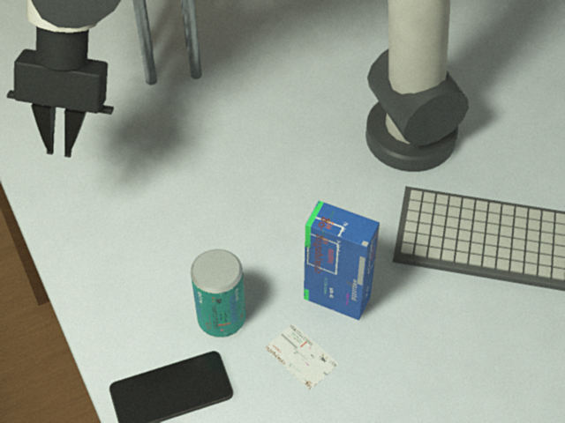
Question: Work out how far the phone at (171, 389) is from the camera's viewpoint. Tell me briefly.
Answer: 1.30 m from the camera.

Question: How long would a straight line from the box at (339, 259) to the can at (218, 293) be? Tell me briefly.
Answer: Roughly 0.16 m.

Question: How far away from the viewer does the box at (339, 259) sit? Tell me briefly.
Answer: Approximately 1.27 m.

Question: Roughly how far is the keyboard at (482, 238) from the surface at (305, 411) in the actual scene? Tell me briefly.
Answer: ~0.36 m

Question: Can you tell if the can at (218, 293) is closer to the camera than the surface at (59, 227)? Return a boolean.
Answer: True

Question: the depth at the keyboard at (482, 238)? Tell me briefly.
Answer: Around 1.43 m.

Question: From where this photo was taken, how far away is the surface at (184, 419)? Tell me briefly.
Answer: About 1.28 m.

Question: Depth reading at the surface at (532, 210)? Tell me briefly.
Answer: The depth is 1.45 m.

